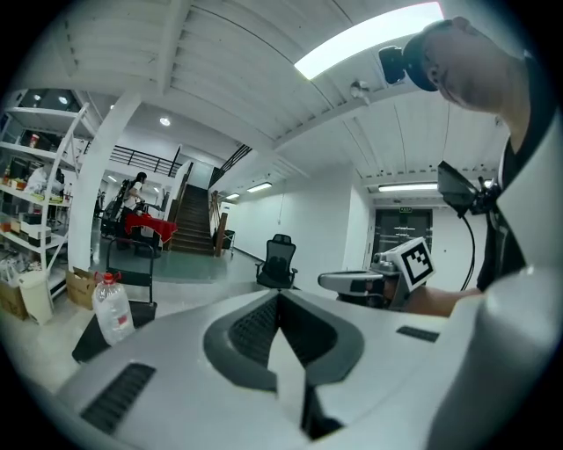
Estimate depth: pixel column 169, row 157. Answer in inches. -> 222.1 in.
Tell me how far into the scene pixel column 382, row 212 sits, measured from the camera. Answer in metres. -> 3.876 m.
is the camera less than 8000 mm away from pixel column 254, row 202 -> Yes.
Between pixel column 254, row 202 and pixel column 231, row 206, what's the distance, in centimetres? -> 182.4 cm.
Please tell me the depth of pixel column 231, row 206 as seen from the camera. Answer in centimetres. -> 615.4 cm.
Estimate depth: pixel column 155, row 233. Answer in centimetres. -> 213.9 cm.
